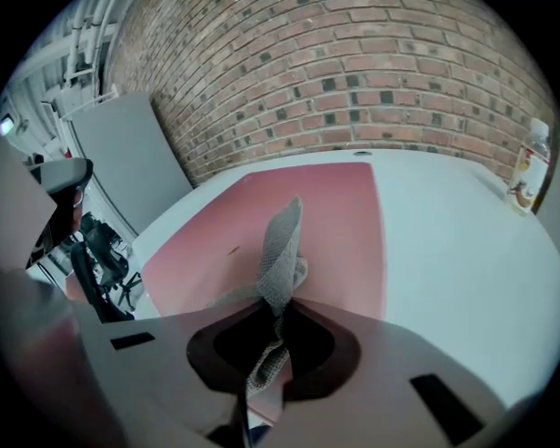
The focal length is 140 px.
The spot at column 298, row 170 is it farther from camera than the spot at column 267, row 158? no
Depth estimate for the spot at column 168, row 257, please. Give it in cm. 21.8
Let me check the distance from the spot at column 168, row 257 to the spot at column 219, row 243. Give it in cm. 12.6
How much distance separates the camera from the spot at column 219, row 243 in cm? 20.3
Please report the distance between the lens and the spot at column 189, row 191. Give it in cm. 86.9
